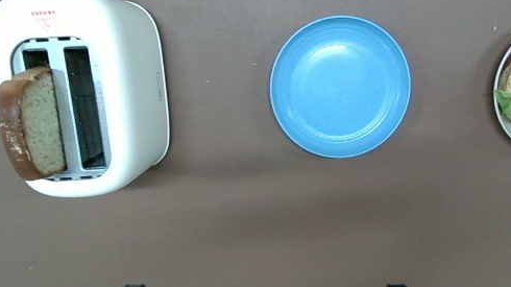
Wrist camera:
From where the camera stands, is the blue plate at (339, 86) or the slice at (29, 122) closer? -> The slice
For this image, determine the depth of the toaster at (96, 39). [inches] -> Approx. 16.1 inches
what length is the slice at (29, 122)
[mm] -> Approx. 101 millimetres
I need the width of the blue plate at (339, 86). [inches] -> Approx. 7.8 inches
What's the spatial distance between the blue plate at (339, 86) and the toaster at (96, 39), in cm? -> Approx. 32.0 centimetres
